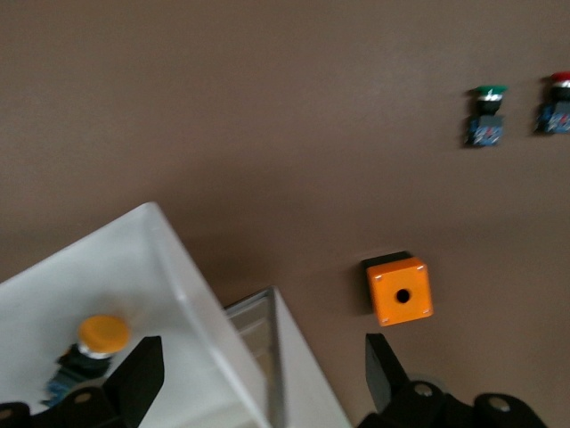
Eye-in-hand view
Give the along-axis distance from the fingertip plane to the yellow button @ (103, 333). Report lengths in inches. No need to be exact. 4 in
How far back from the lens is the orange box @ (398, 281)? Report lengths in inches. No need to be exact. 18 in
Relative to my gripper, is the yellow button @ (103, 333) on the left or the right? Left
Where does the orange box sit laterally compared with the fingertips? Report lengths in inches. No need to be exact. 6 in to the right
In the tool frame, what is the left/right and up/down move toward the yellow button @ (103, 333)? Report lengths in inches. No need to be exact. 5 in to the left, 2 in down
